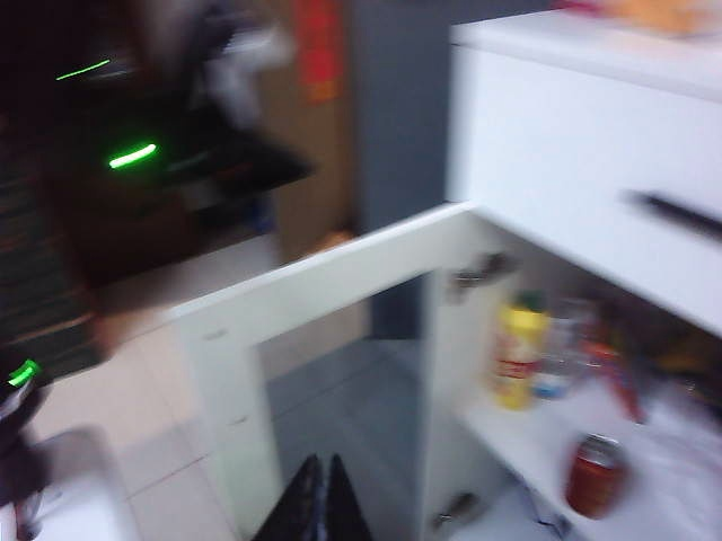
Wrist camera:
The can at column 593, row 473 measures 7.2 centimeters across.
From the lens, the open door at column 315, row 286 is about 55.1 centimeters away.
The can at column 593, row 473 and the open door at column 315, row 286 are 44.8 centimeters apart.
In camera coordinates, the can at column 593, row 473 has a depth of 67.3 centimeters.
